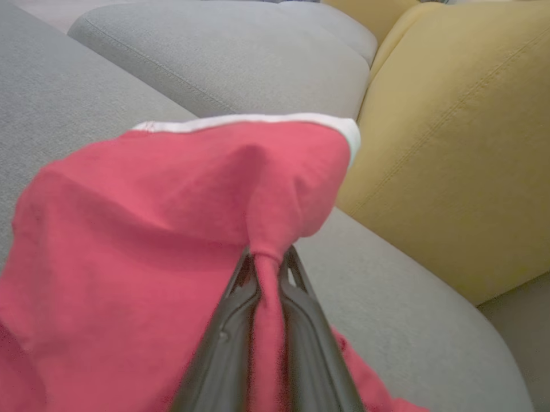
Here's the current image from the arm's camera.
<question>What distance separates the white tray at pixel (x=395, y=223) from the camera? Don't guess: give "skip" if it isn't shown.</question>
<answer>skip</answer>
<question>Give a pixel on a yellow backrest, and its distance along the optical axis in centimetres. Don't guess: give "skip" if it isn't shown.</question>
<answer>(x=482, y=143), 34.5 cm</answer>
